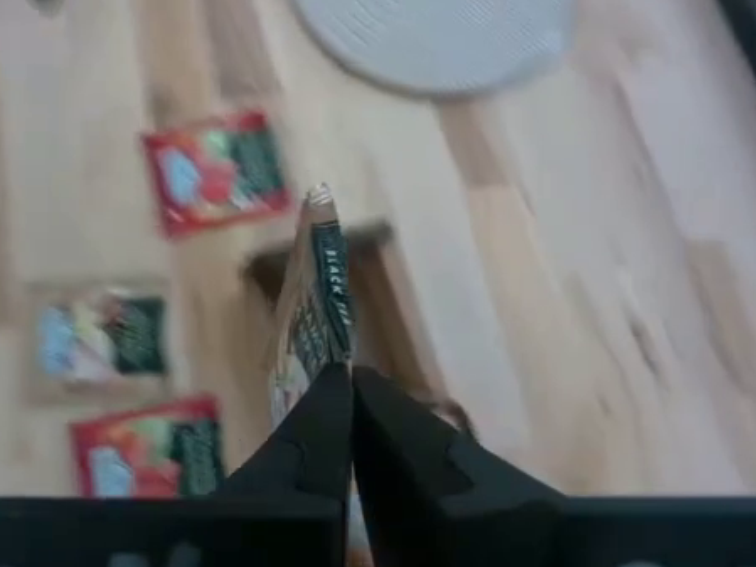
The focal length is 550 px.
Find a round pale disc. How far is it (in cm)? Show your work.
Position in the image: (438, 39)
Edge pixels: (315, 38), (568, 38)
Span in the image = 568 − 315 = 253 px
Real span ≈ 17.2 cm
Distance = focal length × real span ÷ span in the image = 550 × 17.2 ÷ 253 = 37.4 cm
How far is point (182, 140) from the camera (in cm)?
32.1
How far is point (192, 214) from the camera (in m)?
0.311
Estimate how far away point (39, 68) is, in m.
0.330
